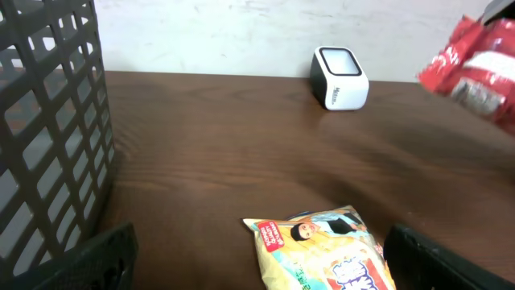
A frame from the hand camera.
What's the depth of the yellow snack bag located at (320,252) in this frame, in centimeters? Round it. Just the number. 25
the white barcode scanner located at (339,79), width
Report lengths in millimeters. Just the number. 113
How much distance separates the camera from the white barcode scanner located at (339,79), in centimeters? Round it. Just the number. 48
